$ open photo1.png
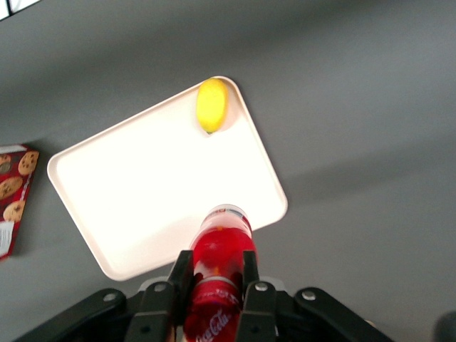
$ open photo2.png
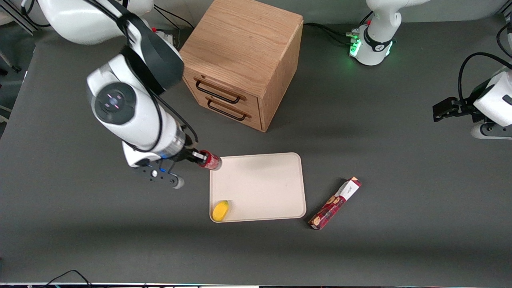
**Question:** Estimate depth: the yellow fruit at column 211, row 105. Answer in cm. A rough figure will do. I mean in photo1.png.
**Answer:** 40

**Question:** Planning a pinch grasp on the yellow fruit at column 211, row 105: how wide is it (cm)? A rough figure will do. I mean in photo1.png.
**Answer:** 5

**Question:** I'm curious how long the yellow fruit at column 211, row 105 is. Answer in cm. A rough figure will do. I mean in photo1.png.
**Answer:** 8

